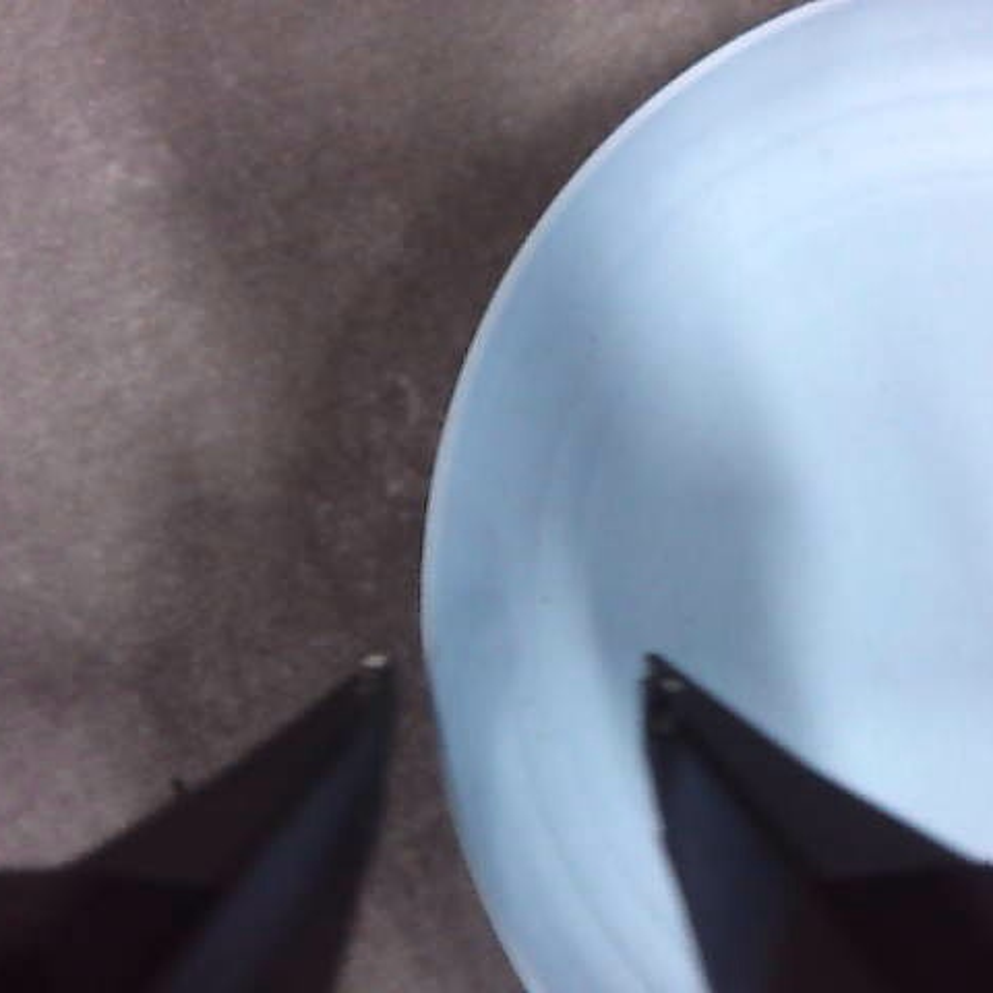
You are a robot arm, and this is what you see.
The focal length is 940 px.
Tell me how to nudge the arm so it's aiming right at the plate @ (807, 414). In m, please.
Right by 0.050m, up by 0.028m.
What advance is still needed to bring the fingertips level with the plate? In m, please.
0.042m.
